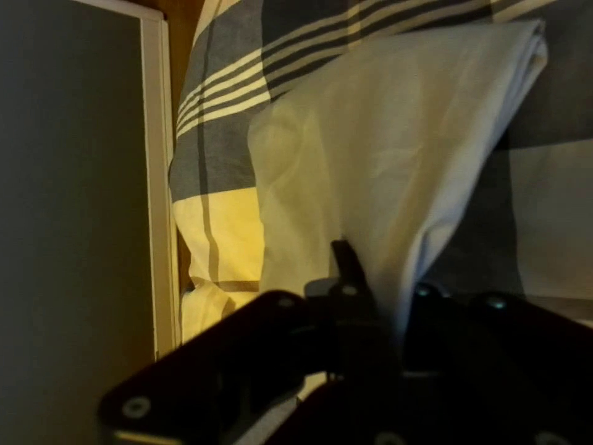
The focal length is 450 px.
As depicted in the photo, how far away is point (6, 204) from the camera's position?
1234mm

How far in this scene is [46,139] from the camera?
1.30 m

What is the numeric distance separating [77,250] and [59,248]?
55 mm

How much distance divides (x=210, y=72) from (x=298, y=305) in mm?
301

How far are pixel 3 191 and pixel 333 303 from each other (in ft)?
4.54

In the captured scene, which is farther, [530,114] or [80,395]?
[80,395]

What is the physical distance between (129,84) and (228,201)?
132.1cm

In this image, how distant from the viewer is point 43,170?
1300mm

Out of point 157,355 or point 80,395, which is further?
point 157,355

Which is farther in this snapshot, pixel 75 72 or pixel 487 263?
pixel 75 72

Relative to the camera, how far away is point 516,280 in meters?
0.23

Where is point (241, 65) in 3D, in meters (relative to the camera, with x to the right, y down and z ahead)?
(-0.042, -0.119, 0.342)

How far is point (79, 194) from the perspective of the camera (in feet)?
4.54

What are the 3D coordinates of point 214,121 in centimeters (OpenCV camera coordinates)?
(-6.6, -8.0, 35.7)

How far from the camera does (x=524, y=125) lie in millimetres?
214

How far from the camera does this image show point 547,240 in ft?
0.71

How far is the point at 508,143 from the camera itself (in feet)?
0.73
